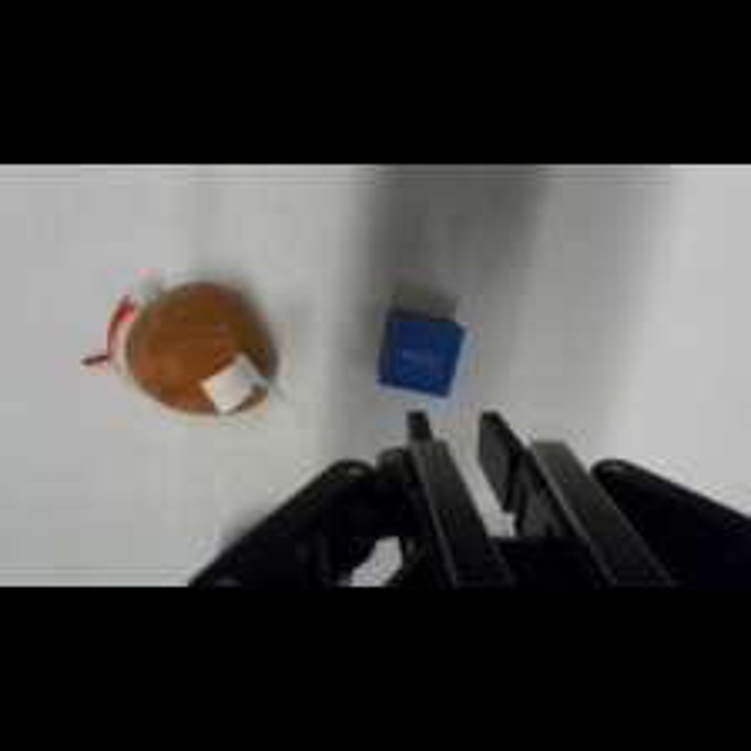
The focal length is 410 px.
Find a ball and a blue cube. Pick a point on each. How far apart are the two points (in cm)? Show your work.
Ball: pixel (192, 347), depth ≈ 27.4 cm
Blue cube: pixel (420, 350), depth ≈ 29.9 cm
Gap across the image ≈ 15.7 cm
Depth gap = 29.9 - 27.4 = 2.5 cm
Total distance = √(gap across the image² + depth gap²) = √(15.7² + 2.5²) = 15.9 cm
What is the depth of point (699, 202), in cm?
32.6
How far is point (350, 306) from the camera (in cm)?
34.2
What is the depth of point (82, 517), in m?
0.384
